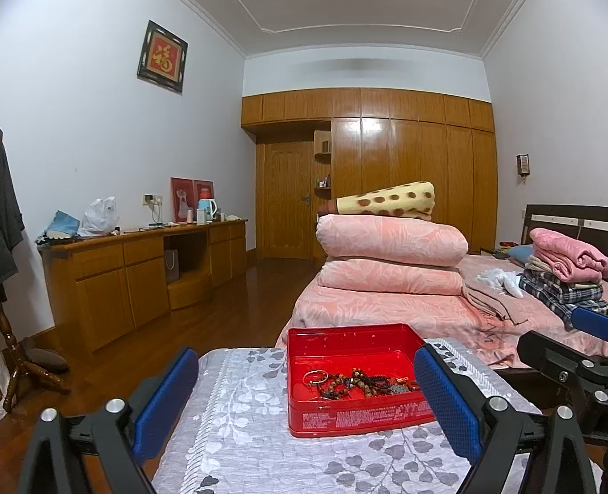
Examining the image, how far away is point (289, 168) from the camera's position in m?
4.04

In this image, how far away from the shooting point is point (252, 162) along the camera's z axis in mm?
4125

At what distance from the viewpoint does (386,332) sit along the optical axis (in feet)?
1.72

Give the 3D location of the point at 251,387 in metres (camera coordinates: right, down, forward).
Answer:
(-0.090, 0.235, 0.409)

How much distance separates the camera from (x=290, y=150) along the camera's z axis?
13.152 ft

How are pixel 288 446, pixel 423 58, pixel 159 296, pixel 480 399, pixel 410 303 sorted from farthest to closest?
pixel 423 58 → pixel 159 296 → pixel 410 303 → pixel 288 446 → pixel 480 399

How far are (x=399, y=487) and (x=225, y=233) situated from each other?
258.8cm

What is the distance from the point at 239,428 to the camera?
309 mm

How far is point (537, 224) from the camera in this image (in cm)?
195.3

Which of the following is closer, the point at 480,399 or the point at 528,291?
the point at 480,399

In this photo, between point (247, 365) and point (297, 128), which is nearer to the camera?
point (247, 365)

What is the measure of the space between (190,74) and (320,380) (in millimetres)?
3167

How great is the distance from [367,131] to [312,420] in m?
3.54

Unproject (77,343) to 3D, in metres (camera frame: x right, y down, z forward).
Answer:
(-1.332, 0.524, 1.107)

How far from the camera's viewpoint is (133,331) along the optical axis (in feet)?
4.93

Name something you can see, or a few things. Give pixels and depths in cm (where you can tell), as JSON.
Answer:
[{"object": "bed", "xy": [440, 318], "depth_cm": 86.0}, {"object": "coat stand", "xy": [3, 330]}]

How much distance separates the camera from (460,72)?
288.0 cm

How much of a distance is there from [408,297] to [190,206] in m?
2.39
